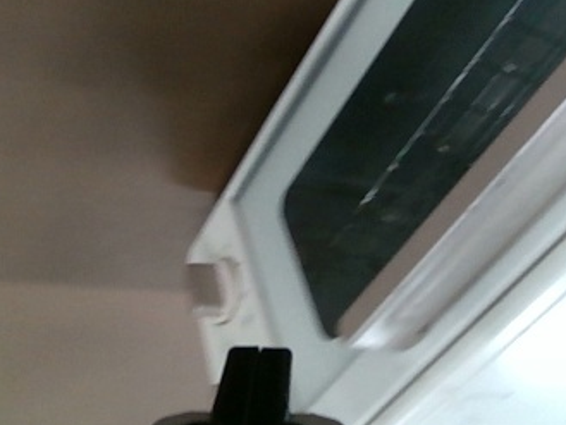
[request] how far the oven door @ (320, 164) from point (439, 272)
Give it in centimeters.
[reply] 13.3
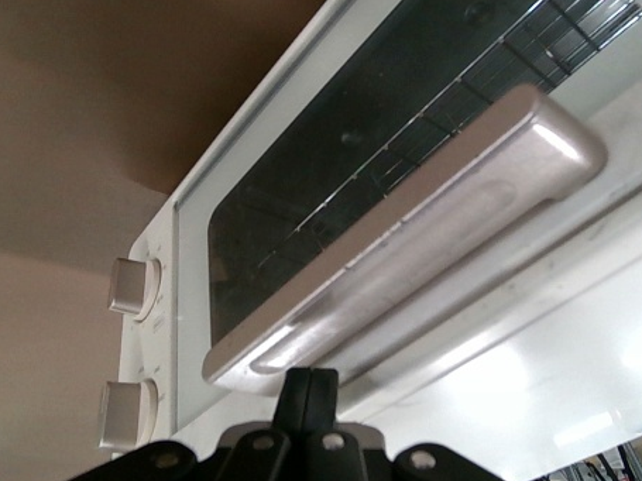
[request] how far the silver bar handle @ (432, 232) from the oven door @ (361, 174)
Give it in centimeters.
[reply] 11.0
